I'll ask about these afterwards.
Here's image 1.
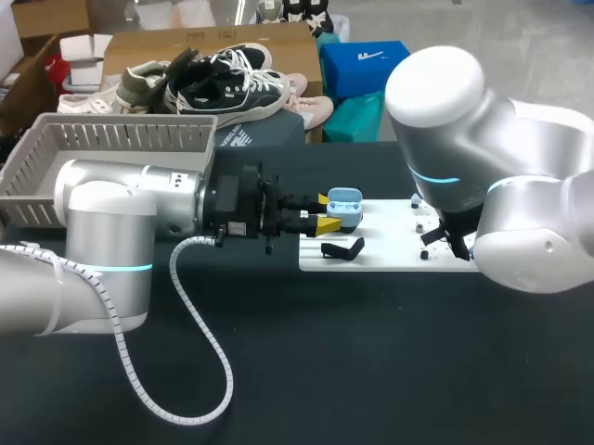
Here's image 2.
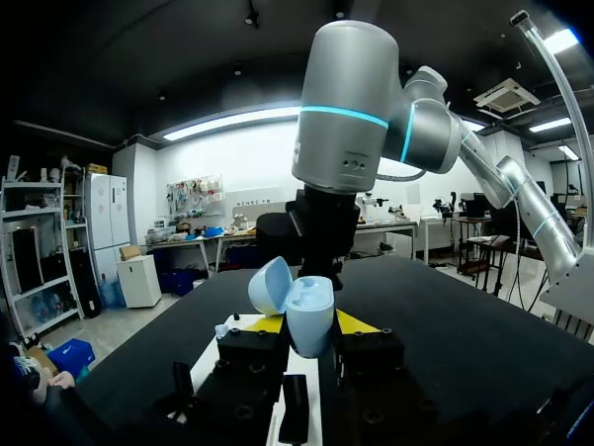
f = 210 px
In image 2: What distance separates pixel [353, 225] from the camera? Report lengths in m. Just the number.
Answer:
0.24
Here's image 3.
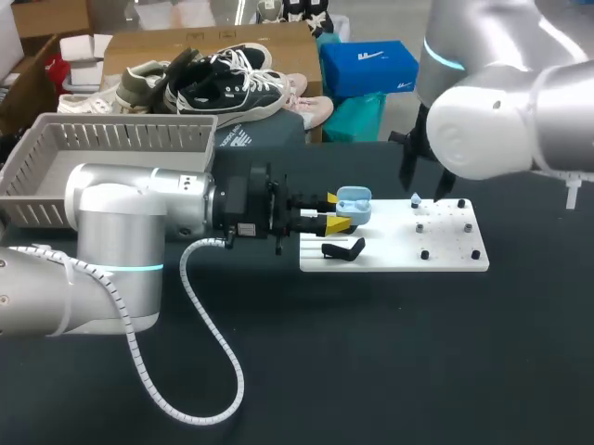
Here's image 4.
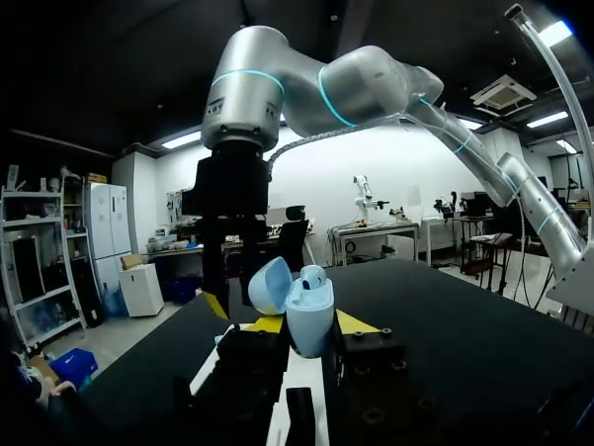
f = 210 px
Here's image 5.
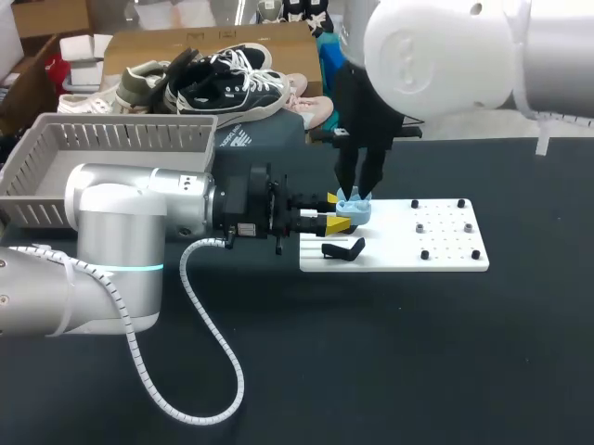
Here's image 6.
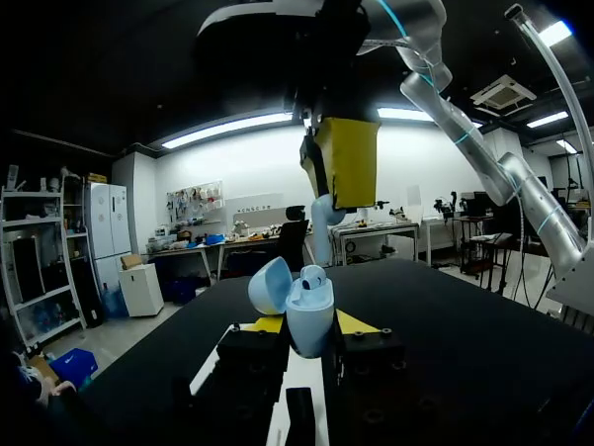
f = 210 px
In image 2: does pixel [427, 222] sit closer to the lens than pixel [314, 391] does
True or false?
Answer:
False
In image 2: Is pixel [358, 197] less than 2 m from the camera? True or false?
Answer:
False
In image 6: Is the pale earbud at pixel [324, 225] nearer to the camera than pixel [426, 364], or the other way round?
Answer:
pale earbud at pixel [324, 225]
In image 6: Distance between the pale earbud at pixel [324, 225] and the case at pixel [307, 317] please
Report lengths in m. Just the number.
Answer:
0.04
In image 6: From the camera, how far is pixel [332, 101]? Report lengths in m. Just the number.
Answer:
0.08
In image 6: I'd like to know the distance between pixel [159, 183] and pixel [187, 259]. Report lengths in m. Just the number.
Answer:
1.62
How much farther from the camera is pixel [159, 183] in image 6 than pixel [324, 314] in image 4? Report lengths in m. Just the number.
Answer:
3.23
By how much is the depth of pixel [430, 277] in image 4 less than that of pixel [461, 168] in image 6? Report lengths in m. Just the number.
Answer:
2.43
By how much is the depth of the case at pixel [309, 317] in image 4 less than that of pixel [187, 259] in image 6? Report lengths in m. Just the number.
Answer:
2.94
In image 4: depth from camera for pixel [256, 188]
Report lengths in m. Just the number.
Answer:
0.22
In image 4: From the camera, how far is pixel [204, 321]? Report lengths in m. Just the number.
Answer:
0.37
